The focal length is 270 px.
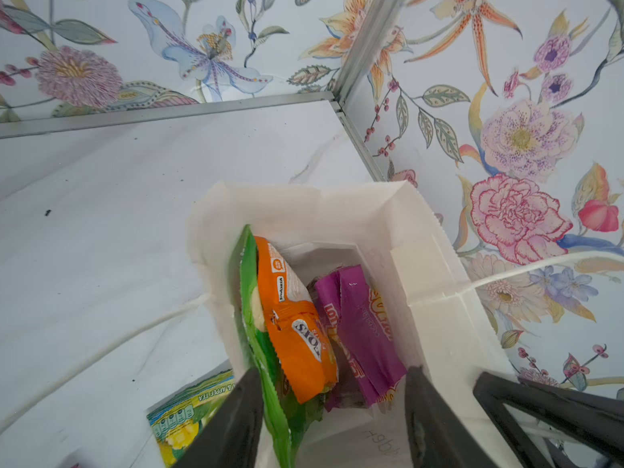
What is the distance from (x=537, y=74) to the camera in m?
0.336

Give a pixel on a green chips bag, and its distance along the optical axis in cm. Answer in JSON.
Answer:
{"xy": [254, 330], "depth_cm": 20.1}

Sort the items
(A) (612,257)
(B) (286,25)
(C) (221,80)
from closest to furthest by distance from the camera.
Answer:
(A) (612,257), (B) (286,25), (C) (221,80)

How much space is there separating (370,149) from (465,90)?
0.811 ft

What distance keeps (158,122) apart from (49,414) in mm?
362

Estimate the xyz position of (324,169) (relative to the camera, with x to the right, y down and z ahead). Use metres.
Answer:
(0.026, -0.116, 0.517)

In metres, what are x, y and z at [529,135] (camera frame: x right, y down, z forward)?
(0.316, -0.134, 0.363)

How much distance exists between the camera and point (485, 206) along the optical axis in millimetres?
449

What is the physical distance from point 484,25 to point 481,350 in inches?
17.32

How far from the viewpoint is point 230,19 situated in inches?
16.52

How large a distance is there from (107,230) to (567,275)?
646 millimetres

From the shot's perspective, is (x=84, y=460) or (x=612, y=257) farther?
(x=612, y=257)

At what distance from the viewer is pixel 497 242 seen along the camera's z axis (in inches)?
17.69

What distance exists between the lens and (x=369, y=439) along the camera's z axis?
0.310 metres

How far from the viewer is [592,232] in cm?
33.5

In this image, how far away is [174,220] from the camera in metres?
0.397

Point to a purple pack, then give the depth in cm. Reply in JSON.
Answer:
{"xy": [362, 330], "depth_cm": 28.5}

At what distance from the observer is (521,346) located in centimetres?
47.0

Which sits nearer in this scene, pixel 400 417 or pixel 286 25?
pixel 400 417
